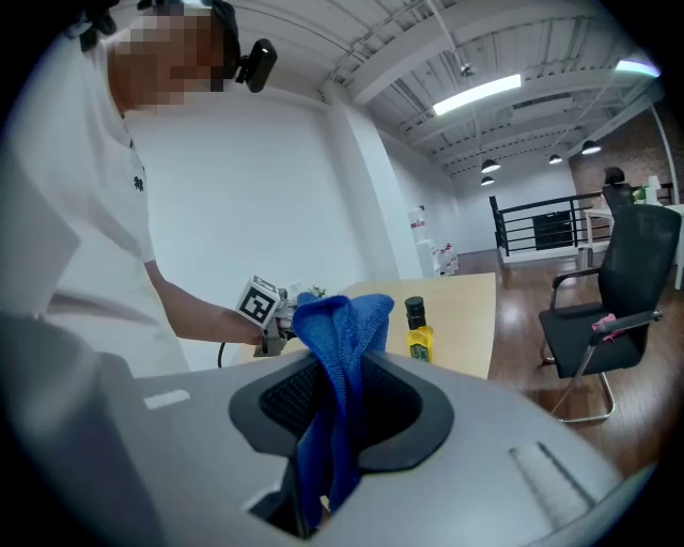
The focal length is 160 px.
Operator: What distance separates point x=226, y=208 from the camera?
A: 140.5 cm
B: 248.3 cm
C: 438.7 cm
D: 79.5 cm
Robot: D
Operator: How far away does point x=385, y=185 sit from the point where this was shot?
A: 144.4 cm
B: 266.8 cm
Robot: A
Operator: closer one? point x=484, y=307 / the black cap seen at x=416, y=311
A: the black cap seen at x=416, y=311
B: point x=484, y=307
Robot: A
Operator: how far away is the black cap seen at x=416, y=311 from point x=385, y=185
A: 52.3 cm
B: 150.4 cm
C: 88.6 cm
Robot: B
